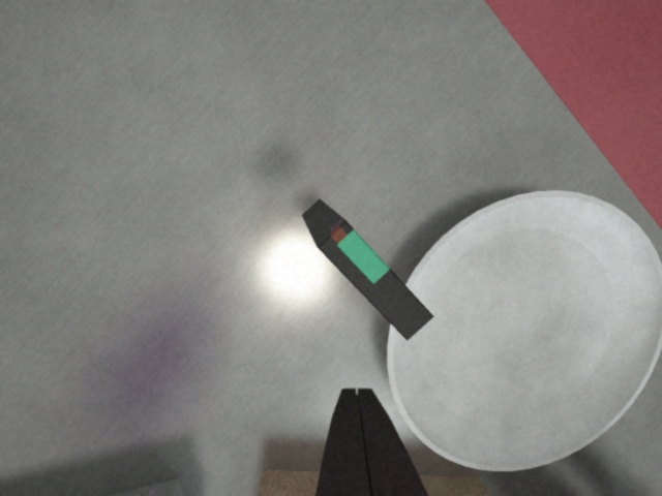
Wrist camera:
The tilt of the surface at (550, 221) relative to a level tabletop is 23 degrees.
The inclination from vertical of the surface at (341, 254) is 90 degrees.
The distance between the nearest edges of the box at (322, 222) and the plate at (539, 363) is 16 millimetres.
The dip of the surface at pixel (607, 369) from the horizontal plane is 23 degrees.
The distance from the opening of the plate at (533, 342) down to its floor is 15 millimetres.
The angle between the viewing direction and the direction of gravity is 15 degrees.
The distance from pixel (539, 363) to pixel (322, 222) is 201 millimetres.
